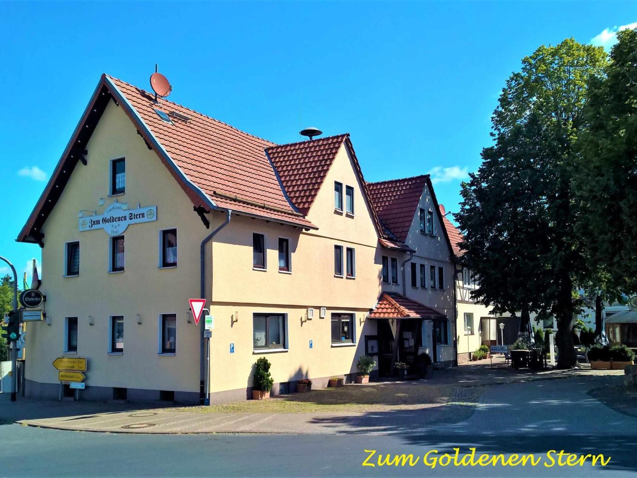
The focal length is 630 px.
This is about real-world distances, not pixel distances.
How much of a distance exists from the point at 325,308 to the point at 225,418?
8.95 m

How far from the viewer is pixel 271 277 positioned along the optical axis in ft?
70.6

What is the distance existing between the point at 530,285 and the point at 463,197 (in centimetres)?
599

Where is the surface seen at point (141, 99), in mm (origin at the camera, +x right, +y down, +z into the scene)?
(-6127, -4807, 21623)

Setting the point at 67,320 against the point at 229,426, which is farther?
the point at 67,320

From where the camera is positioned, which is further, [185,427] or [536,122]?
[536,122]

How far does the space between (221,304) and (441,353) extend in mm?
18092

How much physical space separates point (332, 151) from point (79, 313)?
1158 cm

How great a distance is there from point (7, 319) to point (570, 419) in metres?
18.6

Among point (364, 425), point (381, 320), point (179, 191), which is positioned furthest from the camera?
point (381, 320)

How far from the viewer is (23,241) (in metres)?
24.1

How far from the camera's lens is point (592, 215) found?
2055cm

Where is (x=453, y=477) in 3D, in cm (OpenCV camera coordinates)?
(191, 338, 891)

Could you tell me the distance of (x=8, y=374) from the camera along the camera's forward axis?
27411mm

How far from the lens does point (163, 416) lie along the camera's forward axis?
17009 mm

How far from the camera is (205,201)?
1850cm

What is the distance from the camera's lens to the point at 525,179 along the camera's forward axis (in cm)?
2849

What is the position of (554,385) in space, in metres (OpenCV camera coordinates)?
(8.73, 5.41, 23.25)

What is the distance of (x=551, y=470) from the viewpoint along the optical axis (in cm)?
928

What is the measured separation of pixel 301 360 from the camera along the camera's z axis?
2281 centimetres

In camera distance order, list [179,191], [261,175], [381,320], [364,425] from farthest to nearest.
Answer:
[381,320] > [261,175] > [179,191] > [364,425]

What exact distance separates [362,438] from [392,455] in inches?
90.5

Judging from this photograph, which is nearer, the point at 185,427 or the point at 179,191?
the point at 185,427
